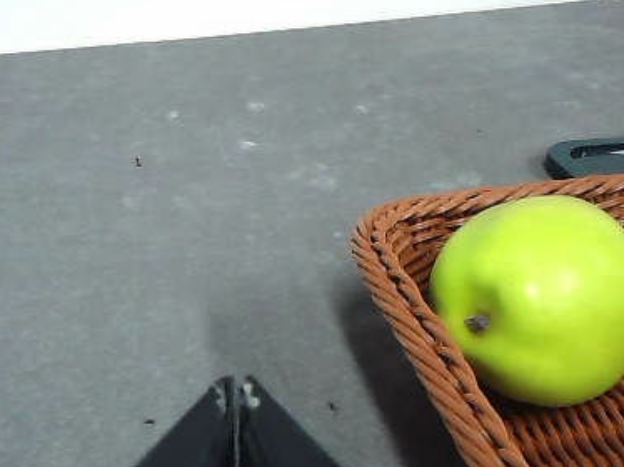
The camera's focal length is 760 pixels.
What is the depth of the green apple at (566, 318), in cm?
25.1
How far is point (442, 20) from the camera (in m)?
0.76
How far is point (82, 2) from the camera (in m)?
0.71
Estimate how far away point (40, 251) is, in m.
0.42
